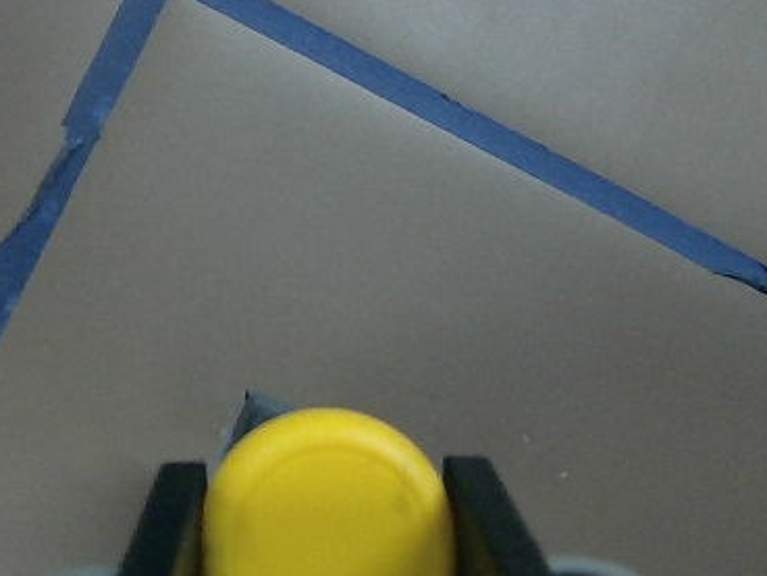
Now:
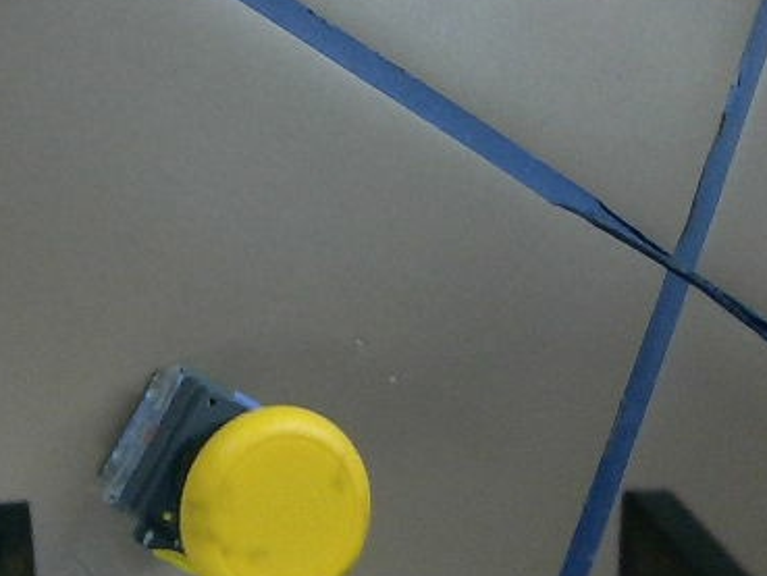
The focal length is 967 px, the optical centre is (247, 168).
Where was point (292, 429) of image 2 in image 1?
moved
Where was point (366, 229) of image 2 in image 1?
[522, 318]
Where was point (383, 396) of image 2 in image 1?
[555, 494]
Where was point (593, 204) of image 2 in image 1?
[758, 271]
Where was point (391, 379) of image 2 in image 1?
[562, 475]
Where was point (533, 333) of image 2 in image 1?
[707, 415]
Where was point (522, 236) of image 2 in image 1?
[686, 311]
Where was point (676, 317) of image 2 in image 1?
out of view
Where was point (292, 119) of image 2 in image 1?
[435, 209]
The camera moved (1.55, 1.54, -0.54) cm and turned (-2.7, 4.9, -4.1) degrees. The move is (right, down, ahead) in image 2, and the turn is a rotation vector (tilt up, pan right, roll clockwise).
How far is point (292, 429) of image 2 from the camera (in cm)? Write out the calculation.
In image 1: it moved, so can't triangulate
Depth by eye ≈ 18.4 cm
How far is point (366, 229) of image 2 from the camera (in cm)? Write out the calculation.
In image 1: (522, 318)
Lens distortion: small
Corrected for the turn = (522, 318) rotated by (2.7, -4.9, 4.1) degrees = (424, 285)
Disparity in x = 424 - 366 = 58 px
Pixels from centre = 424 - 247 = 177 px
Depth = (focal length * move right - pixels from centre * move ahead) / disparity = (967 * 1.55 - 177 * (-0.54)) / 58 = (1498.85 - (-95.58)) / 58 = 1594.43 / 58 = 27.5 cm
